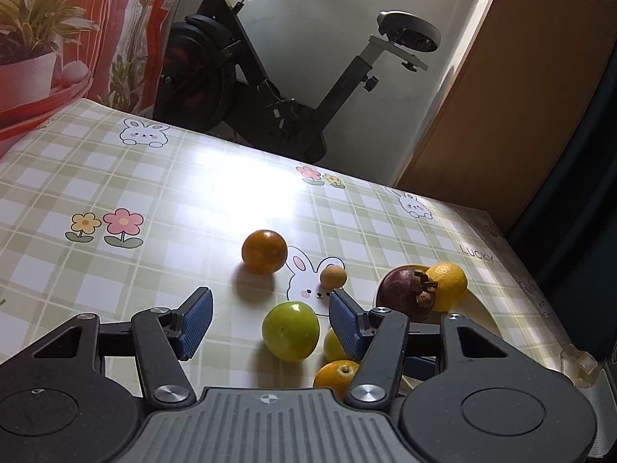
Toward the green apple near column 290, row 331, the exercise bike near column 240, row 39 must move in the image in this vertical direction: down.
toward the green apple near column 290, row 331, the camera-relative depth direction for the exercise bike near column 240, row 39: closer
